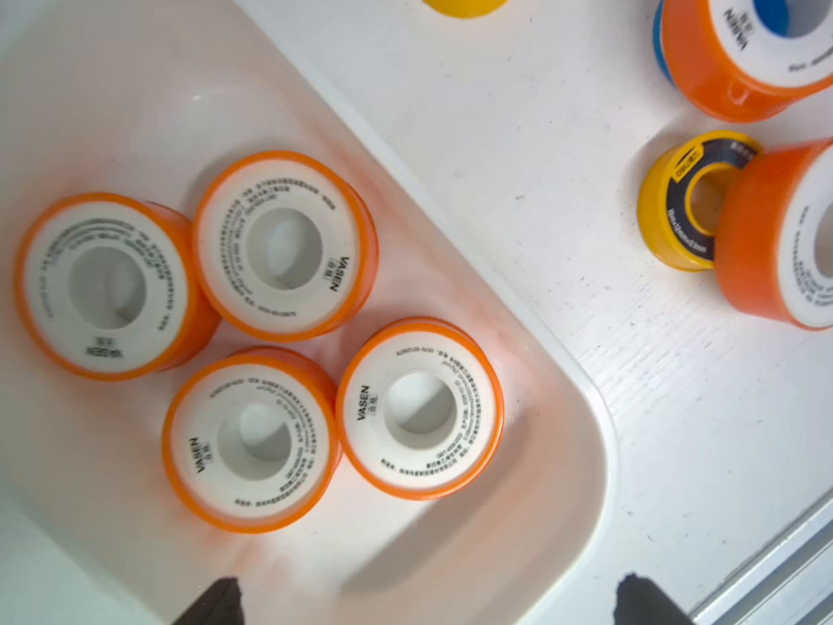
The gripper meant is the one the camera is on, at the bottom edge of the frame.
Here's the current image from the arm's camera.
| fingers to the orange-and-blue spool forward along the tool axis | 5.6 inches |
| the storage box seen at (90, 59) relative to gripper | left by 4.9 inches, up by 3.8 inches, forward by 4.9 inches |
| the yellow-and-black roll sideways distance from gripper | right by 3.9 inches |
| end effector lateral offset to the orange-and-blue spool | right by 4.8 inches |
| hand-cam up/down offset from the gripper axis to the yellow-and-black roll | up by 1.8 inches |
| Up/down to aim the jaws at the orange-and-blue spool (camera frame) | up |
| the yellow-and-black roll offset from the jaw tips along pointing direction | 5.5 inches |
